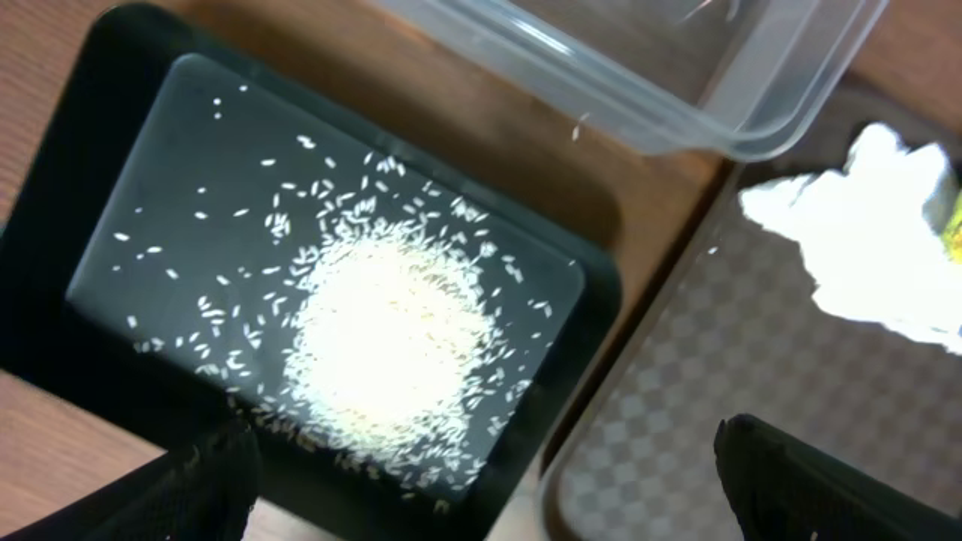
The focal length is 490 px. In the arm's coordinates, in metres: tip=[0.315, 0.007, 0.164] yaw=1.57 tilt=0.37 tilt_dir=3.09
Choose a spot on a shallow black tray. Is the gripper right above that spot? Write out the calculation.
Shallow black tray: pixel (71, 355)
Where the gripper would land: (475, 305)
Offset right in the picture ~ -0.212 m
Offset up in the picture ~ -0.027 m
Picture right, in the arm's axes = (cos(yaw), sin(yaw)) = (cos(1.57), sin(1.57)) = (0.001, 1.000)
Picture up, in the arm's axes = (-sin(yaw), cos(yaw)) = (-1.000, 0.001)
Move = offset right * picture right + offset up * picture up = -0.212 * (0.001, 1.000) + (-0.027) * (-1.000, 0.001) = (0.027, -0.212) m
New position = tip + move = (0.315, 0.007) + (0.027, -0.212) = (0.342, -0.205) m
Length of the move = sqrt(0.027**2 + (-0.212)**2) = 0.214 m
Lined up (within 0.02 m)? 0.214 >= 0.02, so no
